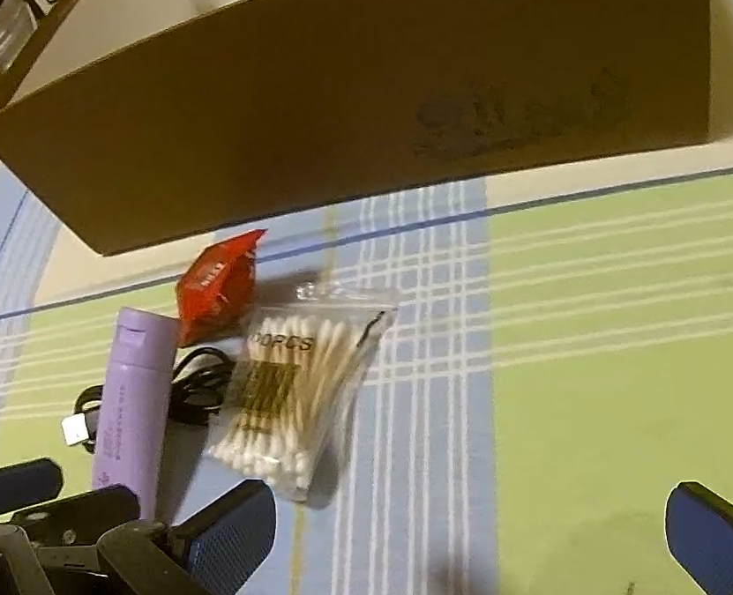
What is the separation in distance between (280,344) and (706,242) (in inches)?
6.99

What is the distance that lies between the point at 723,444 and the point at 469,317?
11.1 cm

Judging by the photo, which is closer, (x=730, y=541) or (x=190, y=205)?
(x=730, y=541)

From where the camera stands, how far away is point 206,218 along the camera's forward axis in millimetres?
343

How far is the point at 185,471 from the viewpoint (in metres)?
0.277

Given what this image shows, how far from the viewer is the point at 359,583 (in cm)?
22.0

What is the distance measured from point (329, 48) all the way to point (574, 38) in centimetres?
9.3

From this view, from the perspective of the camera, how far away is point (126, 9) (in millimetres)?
417

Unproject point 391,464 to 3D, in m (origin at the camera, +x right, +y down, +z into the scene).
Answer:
(0.008, 0.062, 0.241)

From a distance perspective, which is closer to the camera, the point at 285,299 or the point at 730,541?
the point at 730,541

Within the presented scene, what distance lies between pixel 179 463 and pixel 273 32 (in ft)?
0.606

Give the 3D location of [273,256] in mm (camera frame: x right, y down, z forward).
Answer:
(-46, -20, 324)

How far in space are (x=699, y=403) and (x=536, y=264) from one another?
0.292 feet

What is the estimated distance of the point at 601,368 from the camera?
0.750ft

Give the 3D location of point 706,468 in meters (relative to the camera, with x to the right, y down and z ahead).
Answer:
(0.112, 0.057, 0.193)

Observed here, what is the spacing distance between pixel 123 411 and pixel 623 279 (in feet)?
0.683

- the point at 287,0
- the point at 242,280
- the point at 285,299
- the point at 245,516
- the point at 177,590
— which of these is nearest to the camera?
the point at 177,590

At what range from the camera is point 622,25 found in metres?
0.216

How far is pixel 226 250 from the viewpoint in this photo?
0.287 metres

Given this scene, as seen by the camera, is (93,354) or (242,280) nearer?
(242,280)

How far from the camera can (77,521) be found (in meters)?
0.207

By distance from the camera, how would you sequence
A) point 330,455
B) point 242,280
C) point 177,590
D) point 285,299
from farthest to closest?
point 285,299 > point 242,280 > point 330,455 > point 177,590

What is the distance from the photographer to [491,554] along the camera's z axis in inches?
8.17
